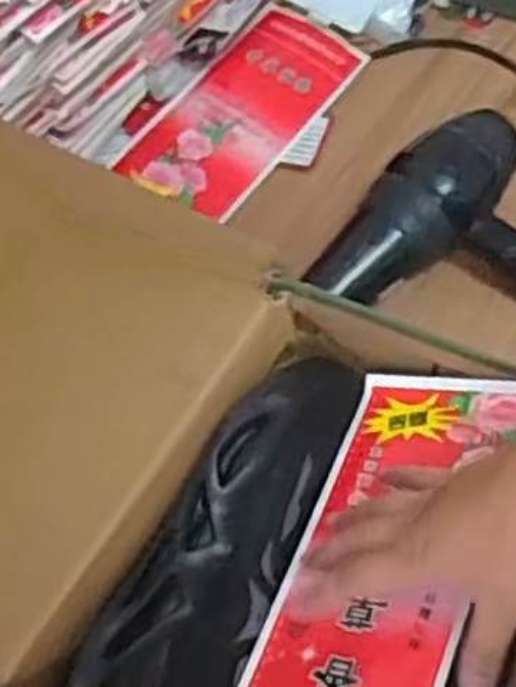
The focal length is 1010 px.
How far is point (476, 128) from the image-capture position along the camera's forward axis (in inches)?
31.44

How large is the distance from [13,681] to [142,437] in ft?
0.541

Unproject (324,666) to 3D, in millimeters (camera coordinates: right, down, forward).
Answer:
(37, 179, 549)

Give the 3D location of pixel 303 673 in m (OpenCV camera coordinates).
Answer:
(0.025, 0.185, 0.554)

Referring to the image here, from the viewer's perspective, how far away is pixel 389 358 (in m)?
0.674

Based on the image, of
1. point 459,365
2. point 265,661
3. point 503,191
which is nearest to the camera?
point 265,661

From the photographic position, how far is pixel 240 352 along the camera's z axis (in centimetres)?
64.3

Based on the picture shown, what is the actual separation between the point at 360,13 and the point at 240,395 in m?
0.487

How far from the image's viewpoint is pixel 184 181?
2.925ft

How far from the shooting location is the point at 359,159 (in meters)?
0.914

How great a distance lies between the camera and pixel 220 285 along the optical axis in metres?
0.688

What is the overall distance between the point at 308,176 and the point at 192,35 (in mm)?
181

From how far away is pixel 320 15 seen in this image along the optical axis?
3.185 ft

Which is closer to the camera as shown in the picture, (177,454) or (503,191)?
(177,454)

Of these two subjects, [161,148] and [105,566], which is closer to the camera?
[105,566]

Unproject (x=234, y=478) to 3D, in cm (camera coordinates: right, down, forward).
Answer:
(-1.4, 8.4, 62.0)

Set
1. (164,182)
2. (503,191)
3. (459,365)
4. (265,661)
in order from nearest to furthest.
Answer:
(265,661)
(459,365)
(503,191)
(164,182)

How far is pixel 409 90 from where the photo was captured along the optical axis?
94.9cm

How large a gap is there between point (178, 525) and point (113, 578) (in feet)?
0.159

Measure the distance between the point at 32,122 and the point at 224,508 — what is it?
1.310 ft

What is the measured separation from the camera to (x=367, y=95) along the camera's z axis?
947 mm

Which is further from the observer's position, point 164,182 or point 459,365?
point 164,182

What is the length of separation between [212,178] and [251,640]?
44.9 cm
